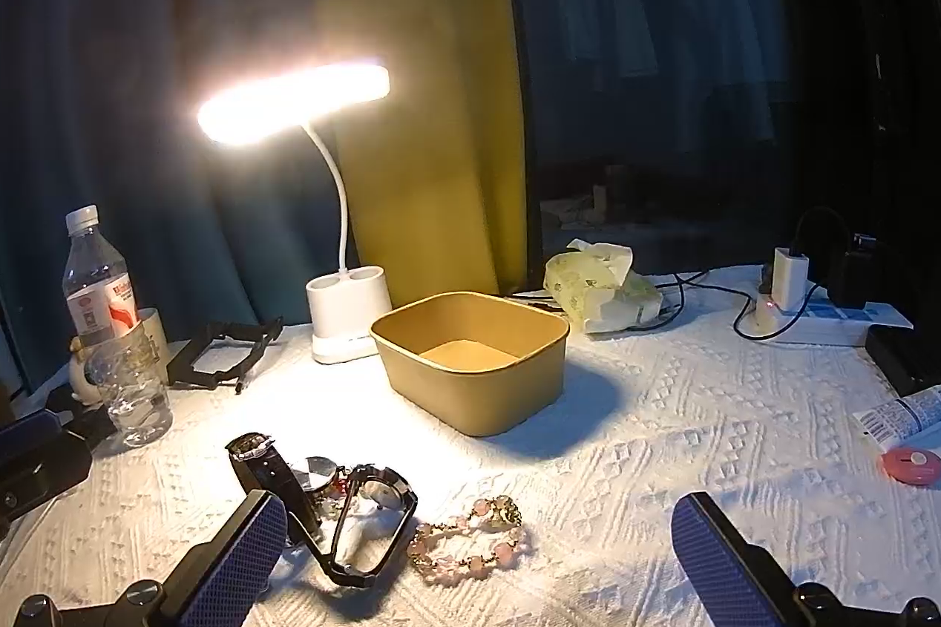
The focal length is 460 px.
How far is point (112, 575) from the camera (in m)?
0.203
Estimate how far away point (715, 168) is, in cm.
57.3
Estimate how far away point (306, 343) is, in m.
0.513
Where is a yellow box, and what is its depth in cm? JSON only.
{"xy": [493, 379], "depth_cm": 29.5}
